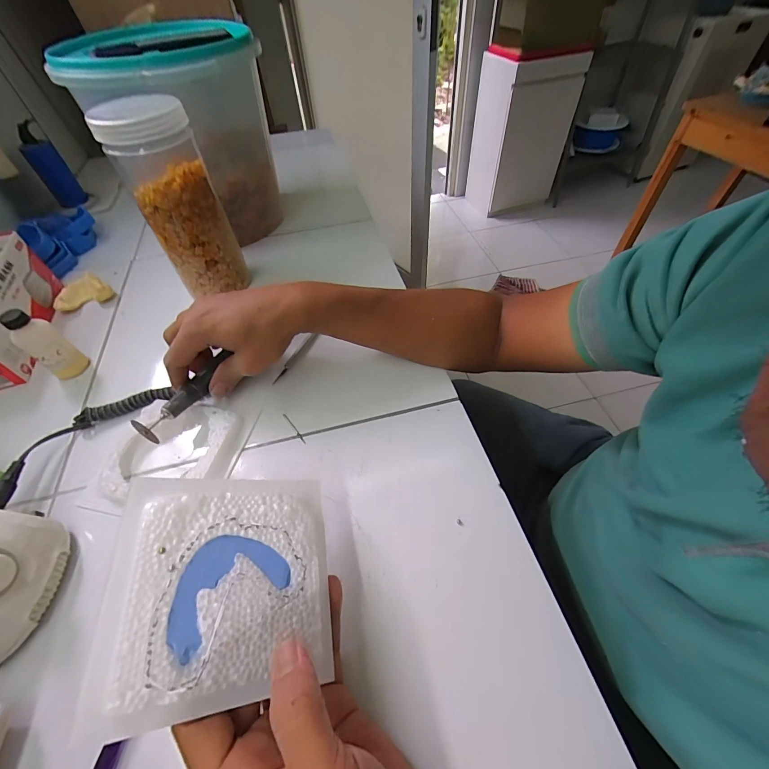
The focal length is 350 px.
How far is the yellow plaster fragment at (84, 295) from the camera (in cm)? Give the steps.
Endpoints: (53, 307), (113, 289)
Actual size: about 8.7 cm
Size in the image = sqrt((113 - 53)^2 + (307 - 289)^2) = 63 px
Depth = focal length * actual size / size in the image = 350 * 8.7 / 63 = 48.3 cm
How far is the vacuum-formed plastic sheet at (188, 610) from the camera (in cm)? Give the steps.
Endpoints: (142, 478), (142, 734)
Actual size: about 15.5 cm
Size in the image = 734 - 478 = 256 px
Depth = focal length * actual size / size in the image = 350 * 15.5 / 256 = 21.2 cm
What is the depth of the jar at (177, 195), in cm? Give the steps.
Endpoints: (128, 95), (227, 292)
Actual size: about 27.0 cm
Size in the image = sqrt((227 - 128)^2 + (292 - 95)^2) = 220 px
Depth = focal length * actual size / size in the image = 350 * 27.0 / 220 = 43.0 cm
